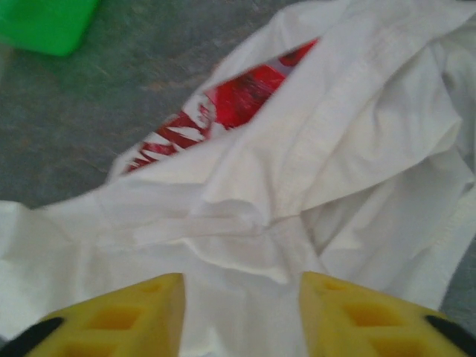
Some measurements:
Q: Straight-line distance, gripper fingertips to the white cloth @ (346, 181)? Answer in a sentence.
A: From the end effector fingertips to the white cloth @ (346, 181) it is 8.8 cm.
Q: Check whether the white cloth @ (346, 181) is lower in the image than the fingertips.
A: No.
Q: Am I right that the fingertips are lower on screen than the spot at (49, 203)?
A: Yes.
